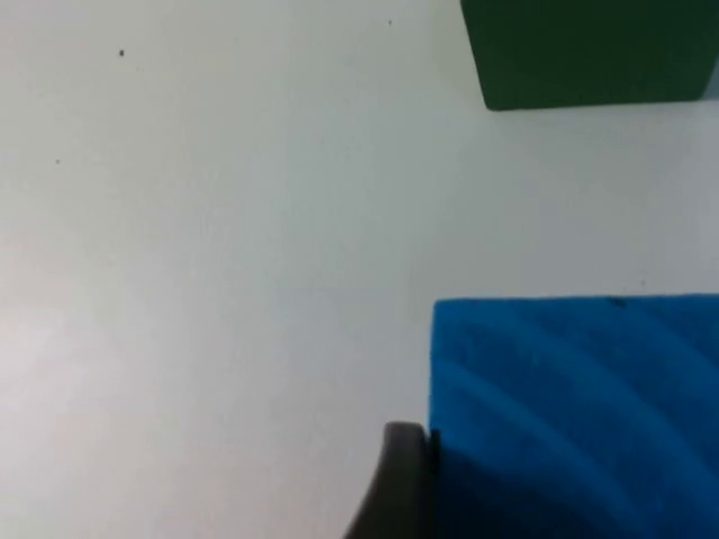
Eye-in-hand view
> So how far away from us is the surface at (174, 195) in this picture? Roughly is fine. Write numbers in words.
Twenty centimetres
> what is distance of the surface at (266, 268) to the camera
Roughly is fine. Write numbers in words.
Nineteen centimetres
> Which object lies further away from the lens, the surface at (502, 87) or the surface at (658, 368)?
The surface at (502, 87)
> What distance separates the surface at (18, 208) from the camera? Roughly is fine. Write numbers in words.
Twenty-two centimetres
